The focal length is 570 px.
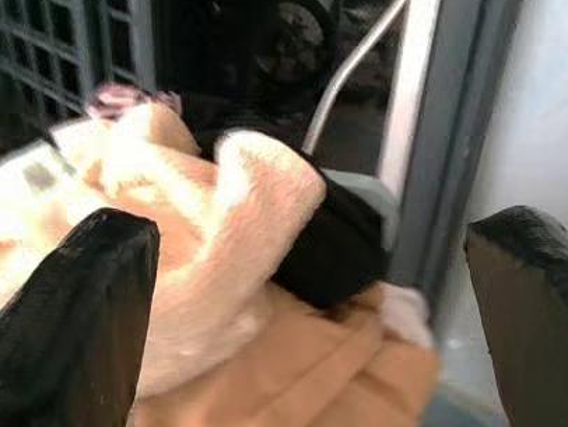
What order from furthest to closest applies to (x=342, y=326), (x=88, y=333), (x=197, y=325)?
1. (x=342, y=326)
2. (x=197, y=325)
3. (x=88, y=333)

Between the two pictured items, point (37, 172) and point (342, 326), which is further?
point (37, 172)

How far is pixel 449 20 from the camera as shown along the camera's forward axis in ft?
2.26

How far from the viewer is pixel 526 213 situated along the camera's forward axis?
0.330ft

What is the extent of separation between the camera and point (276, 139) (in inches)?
11.80

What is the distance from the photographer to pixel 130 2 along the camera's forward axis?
3.600ft

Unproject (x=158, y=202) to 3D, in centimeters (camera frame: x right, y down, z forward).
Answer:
(-6.5, -0.6, 29.0)

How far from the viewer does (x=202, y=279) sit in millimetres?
250

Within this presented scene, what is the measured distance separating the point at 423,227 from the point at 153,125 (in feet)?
2.00

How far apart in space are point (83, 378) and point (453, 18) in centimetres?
71.1

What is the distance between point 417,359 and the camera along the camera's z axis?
12.74 inches

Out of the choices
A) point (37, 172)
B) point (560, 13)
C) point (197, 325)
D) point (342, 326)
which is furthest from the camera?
point (560, 13)

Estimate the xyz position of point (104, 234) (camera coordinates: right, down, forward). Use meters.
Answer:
(-0.027, 0.003, 0.086)

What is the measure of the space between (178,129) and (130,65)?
962mm

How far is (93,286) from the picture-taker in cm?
7.2

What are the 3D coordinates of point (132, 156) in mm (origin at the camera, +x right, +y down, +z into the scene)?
(-82, -31, 301)

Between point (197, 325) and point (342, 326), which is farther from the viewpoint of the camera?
point (342, 326)

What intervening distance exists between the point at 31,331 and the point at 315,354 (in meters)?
0.24

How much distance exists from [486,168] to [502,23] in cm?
20.3

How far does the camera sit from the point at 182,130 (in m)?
0.32

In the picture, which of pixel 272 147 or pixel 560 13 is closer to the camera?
pixel 272 147

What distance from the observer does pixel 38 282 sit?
2.79 inches

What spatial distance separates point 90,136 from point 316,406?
0.677 feet
